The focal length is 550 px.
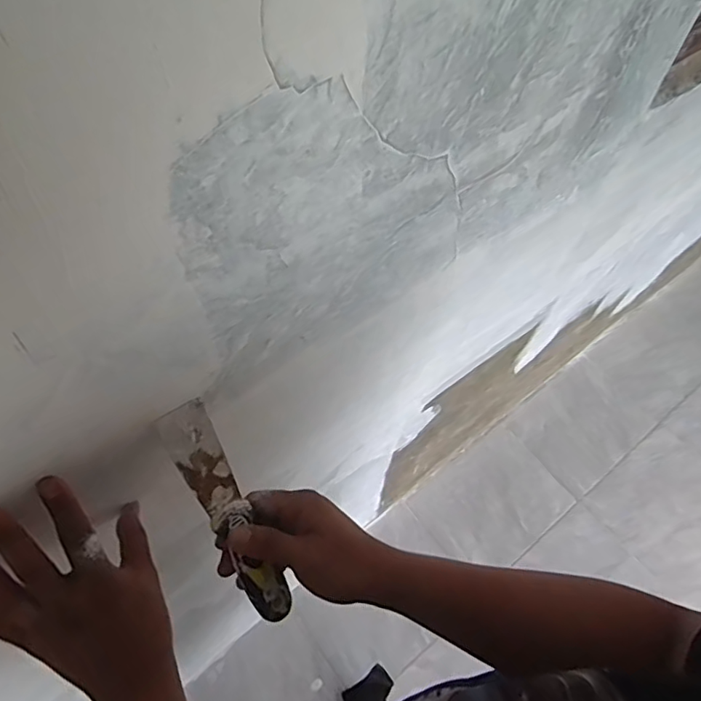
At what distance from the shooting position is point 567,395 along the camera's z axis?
1.63m

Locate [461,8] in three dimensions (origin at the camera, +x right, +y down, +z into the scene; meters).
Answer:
(0.057, -0.175, 0.280)

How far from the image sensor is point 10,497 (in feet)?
1.09

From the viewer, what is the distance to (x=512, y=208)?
19.94 inches

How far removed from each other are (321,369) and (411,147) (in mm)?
226

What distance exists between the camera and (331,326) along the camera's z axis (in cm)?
45.5

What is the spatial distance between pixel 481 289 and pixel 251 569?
0.40m

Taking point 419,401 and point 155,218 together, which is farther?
point 419,401

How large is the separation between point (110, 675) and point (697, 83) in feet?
2.44

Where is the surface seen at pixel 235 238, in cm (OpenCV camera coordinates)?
(-6.2, -6.1, 29.7)

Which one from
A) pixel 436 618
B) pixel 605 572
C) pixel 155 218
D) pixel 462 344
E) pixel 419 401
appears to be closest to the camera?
pixel 155 218

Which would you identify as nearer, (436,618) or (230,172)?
(230,172)

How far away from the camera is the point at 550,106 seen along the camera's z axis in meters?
0.41

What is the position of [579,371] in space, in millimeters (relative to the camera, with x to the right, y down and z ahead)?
(693, 63, 1655)

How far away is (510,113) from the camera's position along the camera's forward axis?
385mm

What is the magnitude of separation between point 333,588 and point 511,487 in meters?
1.20

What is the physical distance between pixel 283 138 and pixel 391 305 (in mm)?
253

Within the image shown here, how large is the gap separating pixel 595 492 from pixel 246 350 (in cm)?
139.8

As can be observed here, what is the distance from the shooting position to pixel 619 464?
5.023 feet

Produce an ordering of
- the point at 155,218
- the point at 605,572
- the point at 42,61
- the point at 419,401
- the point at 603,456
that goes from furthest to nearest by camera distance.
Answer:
the point at 603,456, the point at 605,572, the point at 419,401, the point at 155,218, the point at 42,61

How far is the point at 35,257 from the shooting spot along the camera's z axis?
0.23 m

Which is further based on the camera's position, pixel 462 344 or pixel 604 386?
pixel 604 386

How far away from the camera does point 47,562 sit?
1.160 feet
